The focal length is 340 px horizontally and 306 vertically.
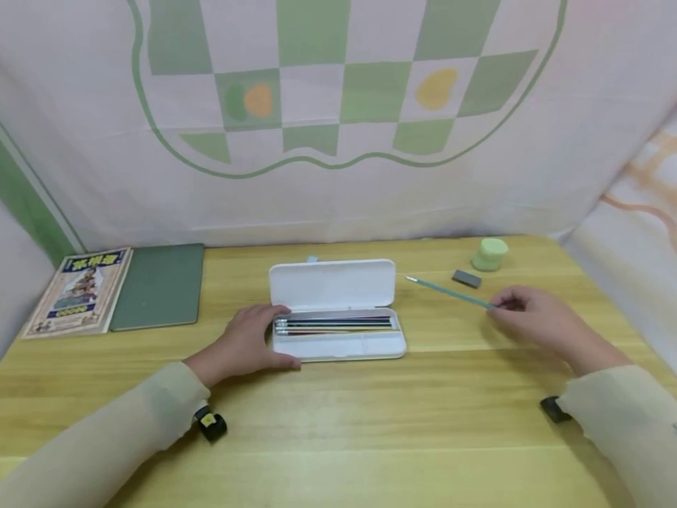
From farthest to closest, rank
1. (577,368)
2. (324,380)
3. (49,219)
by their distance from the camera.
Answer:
(49,219) > (324,380) > (577,368)

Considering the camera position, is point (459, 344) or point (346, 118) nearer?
point (346, 118)

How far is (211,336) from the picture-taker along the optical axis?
53.8 centimetres

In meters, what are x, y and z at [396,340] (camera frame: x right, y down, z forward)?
(0.087, 0.149, 0.540)

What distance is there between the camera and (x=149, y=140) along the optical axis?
1.517ft

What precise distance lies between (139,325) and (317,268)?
322 millimetres

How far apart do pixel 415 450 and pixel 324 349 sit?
0.583ft

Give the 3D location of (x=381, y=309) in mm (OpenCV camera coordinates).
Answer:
(70, 103, 582)

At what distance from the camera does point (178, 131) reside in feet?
1.511

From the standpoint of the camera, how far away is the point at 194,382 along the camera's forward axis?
1.254 feet

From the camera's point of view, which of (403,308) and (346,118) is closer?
(346,118)

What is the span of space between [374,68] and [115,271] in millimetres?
576

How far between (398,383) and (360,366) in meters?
0.057

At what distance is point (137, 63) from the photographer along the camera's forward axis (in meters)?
0.388

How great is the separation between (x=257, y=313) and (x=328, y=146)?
1.010 feet

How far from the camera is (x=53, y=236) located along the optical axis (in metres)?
0.569

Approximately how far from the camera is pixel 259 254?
0.680 meters

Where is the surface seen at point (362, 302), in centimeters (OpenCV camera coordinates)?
(3.9, 9.0, 57.2)

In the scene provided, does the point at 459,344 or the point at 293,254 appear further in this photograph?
the point at 293,254

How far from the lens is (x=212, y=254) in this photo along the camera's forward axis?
26.13 inches

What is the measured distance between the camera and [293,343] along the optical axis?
52.3 cm

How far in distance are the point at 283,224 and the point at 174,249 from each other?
0.242m

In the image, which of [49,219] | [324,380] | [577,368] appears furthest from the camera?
[49,219]
